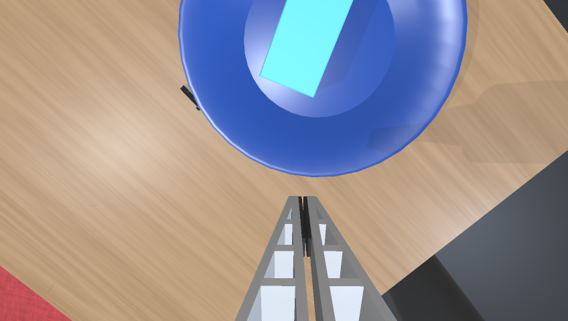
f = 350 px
* **the block at (x=304, y=43) z-depth (meters):** 0.20
* **nearest to cam (the plate at (x=355, y=93)|the spot at pixel (x=550, y=200)):** plate at (x=355, y=93)
* **the bolt at (x=189, y=95) vs the spot at pixel (x=216, y=306) nearer camera:** bolt at (x=189, y=95)
* **camera-to-spot at pixel (x=100, y=27) distance (meters):** 0.24
* **distance between the spot at pixel (x=276, y=114) and the plate at (x=355, y=93) (meters):** 0.06
* **direct distance the bolt at (x=189, y=95)–the block at (x=304, y=43) (meters):** 0.09
* **depth at the spot at pixel (x=276, y=114) (meters):** 0.24
* **the spot at pixel (x=467, y=256) → the spot at pixel (x=165, y=203) length (meters):** 1.14
